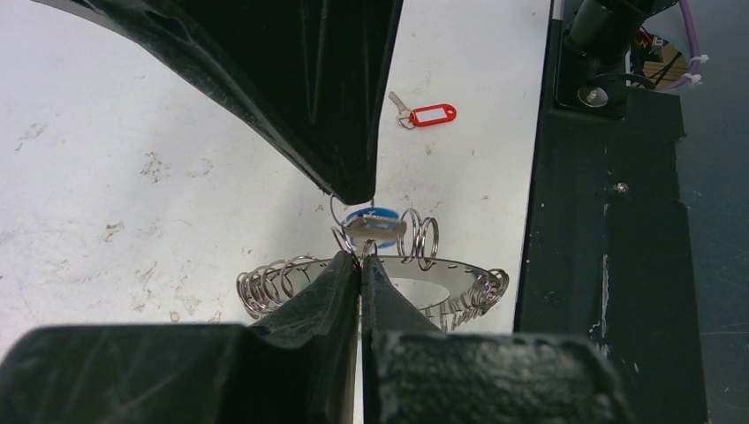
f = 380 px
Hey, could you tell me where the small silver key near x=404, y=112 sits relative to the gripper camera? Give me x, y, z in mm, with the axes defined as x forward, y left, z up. (391, -32, 106)
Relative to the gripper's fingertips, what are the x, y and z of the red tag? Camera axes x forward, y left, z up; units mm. (238, -72, 121)
